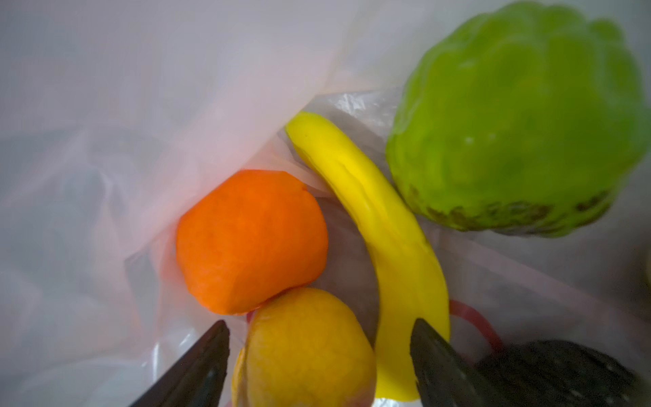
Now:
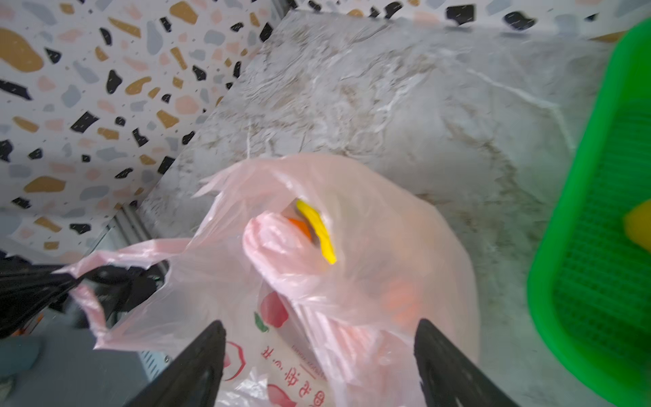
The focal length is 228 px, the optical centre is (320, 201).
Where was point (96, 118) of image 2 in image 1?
out of view
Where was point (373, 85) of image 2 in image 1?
out of view
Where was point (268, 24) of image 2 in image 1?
out of view
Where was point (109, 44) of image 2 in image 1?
out of view
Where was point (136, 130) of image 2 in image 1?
out of view
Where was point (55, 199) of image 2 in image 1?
out of view
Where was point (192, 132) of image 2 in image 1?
out of view
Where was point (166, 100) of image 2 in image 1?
out of view
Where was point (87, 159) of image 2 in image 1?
out of view
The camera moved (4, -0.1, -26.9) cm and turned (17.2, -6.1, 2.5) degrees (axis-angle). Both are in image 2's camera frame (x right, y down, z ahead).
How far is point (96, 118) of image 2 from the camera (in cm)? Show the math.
Same point in image 1: out of view, so can't triangulate
Depth ≈ 53.5 cm
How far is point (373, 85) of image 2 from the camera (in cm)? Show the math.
Same point in image 1: out of view, so can't triangulate
Depth ≈ 46.8 cm
